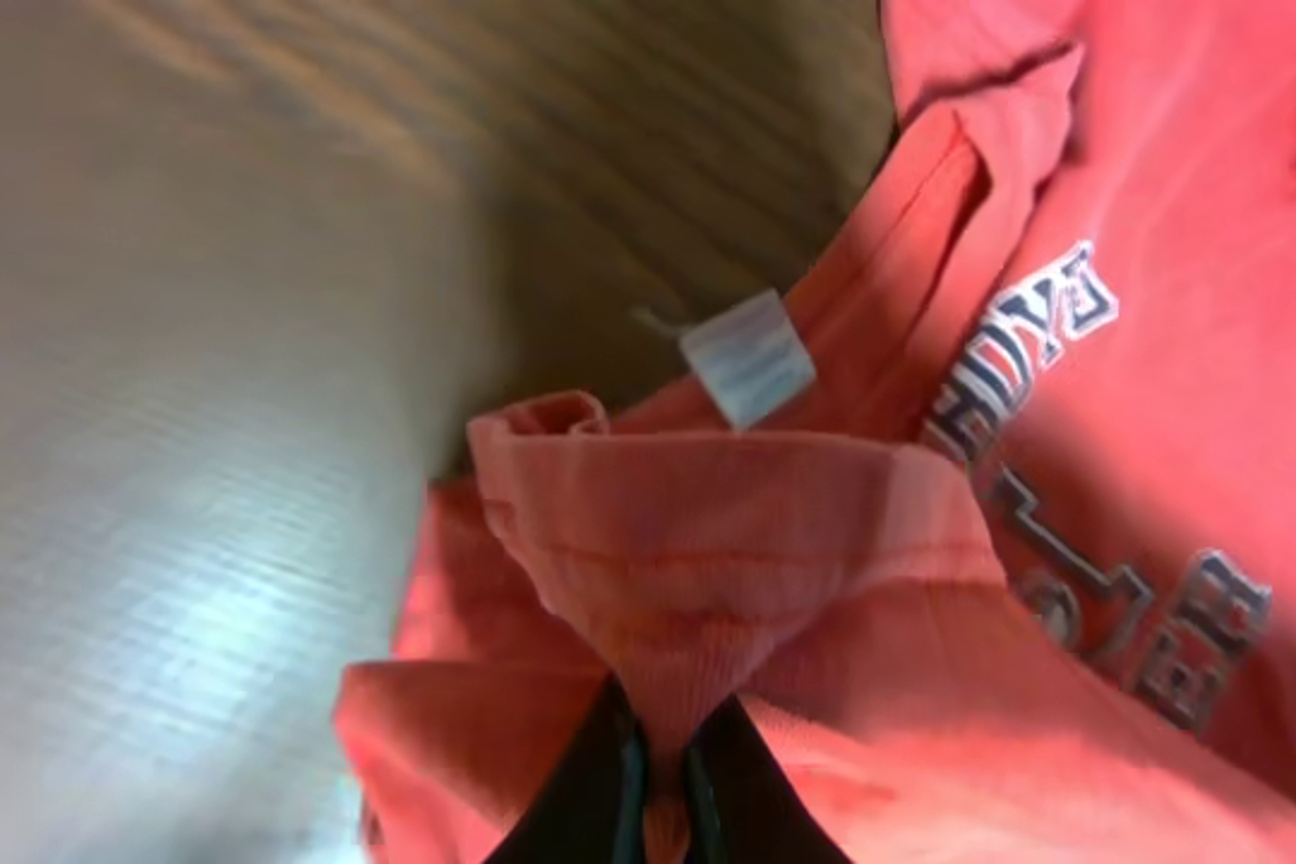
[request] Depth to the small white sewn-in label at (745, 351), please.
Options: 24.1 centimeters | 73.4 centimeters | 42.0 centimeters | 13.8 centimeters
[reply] 24.1 centimeters
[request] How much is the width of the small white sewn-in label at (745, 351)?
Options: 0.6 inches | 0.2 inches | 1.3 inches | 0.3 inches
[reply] 1.3 inches
